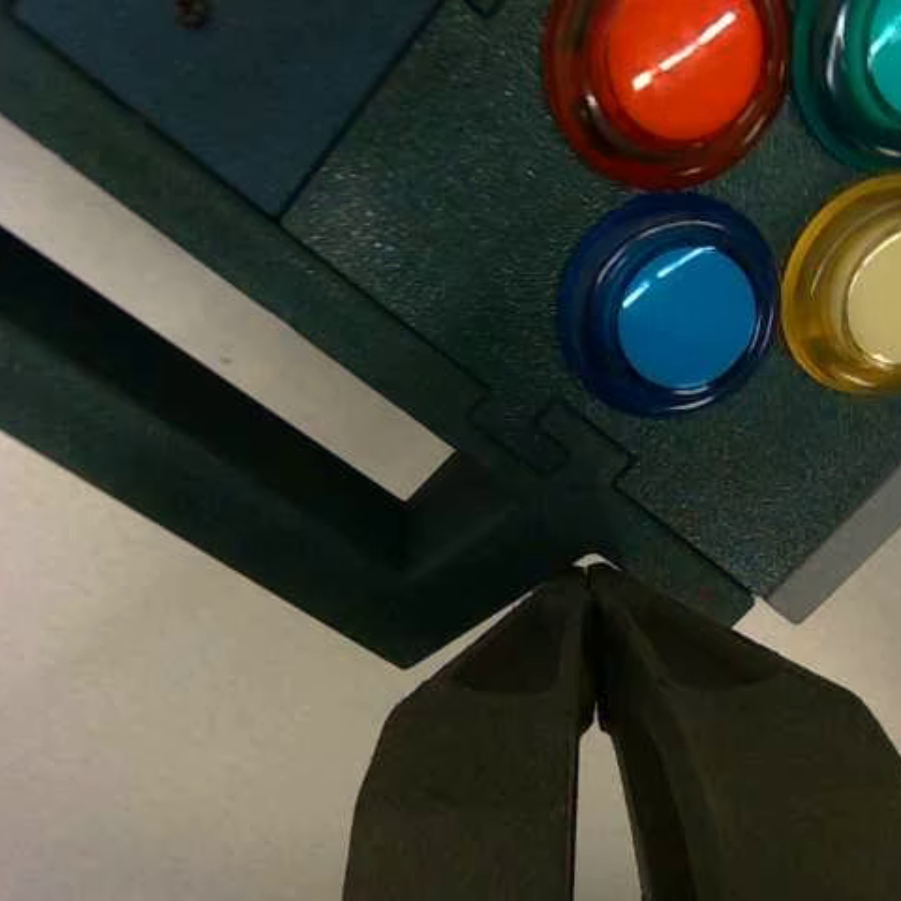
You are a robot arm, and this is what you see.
* **width of the blue button at [686, 310] (centimetres):** 2.0
